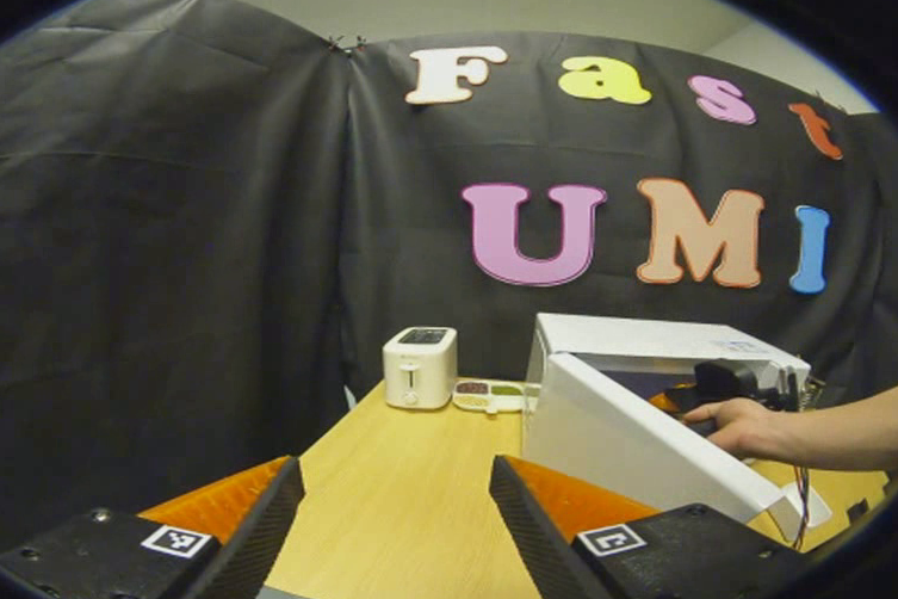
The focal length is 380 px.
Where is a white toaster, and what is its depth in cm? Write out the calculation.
Position in the image: (420, 366)
Endpoints: (383, 368), (457, 368)
Span in the image = 457 − 383 = 74 px
Real span ≈ 14.6 cm
Depth = focal length × real span / span in the image = 380 × 14.6 / 74 = 75.0 cm
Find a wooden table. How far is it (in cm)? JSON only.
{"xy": [396, 505], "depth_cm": 47.7}
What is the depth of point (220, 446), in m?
0.681
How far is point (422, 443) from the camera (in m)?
0.652
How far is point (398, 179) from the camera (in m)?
0.870
